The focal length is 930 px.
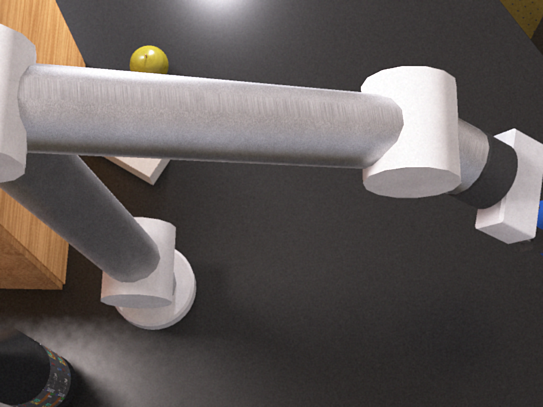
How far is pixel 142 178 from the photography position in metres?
1.421

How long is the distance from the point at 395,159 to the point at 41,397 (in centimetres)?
60.7

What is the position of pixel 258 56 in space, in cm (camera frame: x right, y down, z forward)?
(-2.0, -23.6, 148.5)

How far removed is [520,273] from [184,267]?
1.627 feet

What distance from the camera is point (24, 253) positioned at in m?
1.180

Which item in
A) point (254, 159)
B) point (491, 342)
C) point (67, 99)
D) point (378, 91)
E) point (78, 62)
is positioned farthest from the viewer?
point (78, 62)

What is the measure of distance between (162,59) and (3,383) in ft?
1.898

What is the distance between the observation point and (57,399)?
1263 millimetres

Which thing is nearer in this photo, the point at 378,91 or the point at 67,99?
the point at 67,99

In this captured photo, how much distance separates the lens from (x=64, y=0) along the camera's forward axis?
152.3 centimetres

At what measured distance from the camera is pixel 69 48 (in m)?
1.383

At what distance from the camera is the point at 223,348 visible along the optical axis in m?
1.345

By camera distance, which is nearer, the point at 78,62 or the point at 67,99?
the point at 67,99

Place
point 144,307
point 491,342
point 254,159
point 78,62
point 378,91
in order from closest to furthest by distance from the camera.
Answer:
point 254,159 < point 378,91 < point 144,307 < point 491,342 < point 78,62

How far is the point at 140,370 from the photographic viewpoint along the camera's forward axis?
4.389ft

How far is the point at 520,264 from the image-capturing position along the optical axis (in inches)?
54.10

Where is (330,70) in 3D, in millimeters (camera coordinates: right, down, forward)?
(95, -212, 1475)

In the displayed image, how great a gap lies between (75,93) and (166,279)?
503mm

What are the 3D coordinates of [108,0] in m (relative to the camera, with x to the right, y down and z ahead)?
(-0.269, -0.334, 1.522)

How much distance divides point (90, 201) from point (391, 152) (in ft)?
0.989

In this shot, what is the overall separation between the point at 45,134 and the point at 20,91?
0.128 feet

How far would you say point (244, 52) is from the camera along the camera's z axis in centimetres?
148.8

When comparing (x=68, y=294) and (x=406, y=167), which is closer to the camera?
(x=406, y=167)
